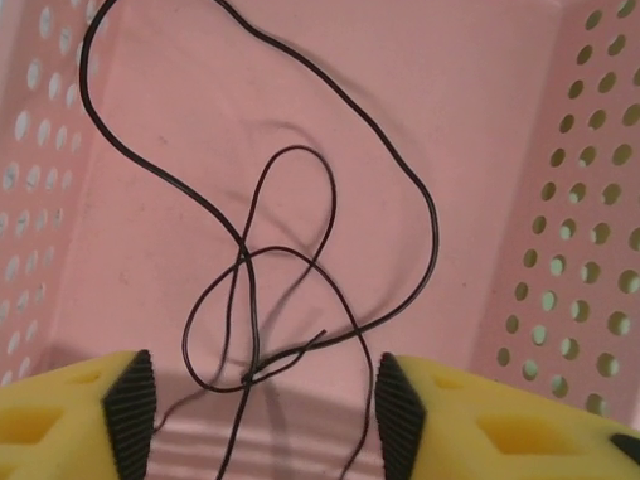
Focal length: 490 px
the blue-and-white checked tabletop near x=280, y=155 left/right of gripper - Not found.
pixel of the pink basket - x=27, y=178
